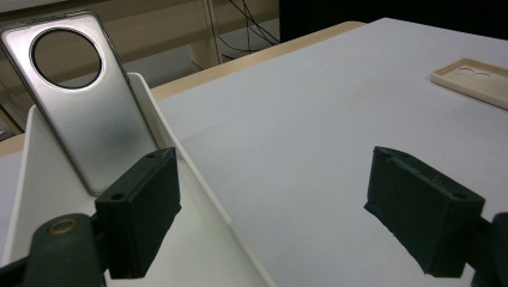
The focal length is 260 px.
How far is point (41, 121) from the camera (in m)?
0.223
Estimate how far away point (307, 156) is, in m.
0.283
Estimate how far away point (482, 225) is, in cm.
6.7
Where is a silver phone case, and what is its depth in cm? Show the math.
Location: (92, 114)
Edge pixels: (43, 115), (122, 68)
Size in the image = √((122 - 43)² + (115 - 68)²) = 92 px
True size ≈ 7.9 cm
Distance from the camera = focal length × true size / size in the image = 260 × 7.9 / 92 = 22.3 cm
